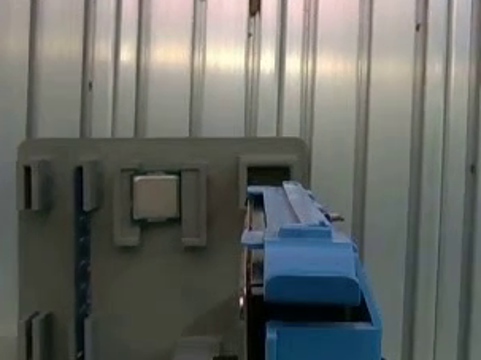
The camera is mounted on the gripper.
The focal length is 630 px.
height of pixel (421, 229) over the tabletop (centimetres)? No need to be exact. Measured up from the tabletop, pixel (421, 229) is at 0 centimetres.
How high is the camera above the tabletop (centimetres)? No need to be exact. The lens's height over the tabletop is 46 centimetres.
